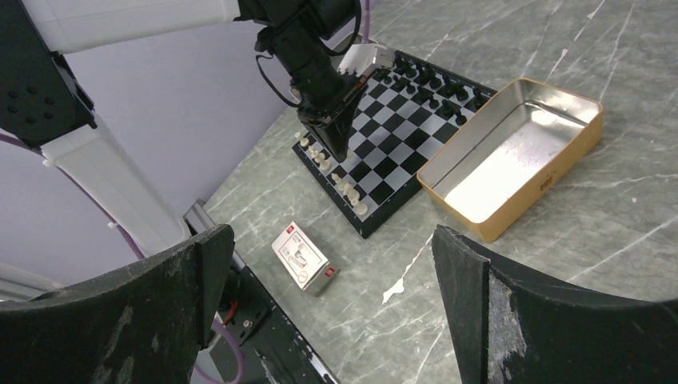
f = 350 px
**quick check: the point at (47, 237) or the point at (648, 242) closer to cam?**
the point at (648, 242)

**Depth-wise, the point at (592, 128) or the point at (456, 75): which comes first?**
the point at (592, 128)

**Give me the depth of the point at (29, 161). I need it in cm.**
about 58.3 centimeters

**Work out whether the point at (381, 81) or the point at (380, 367) is the more distant one.**
the point at (381, 81)

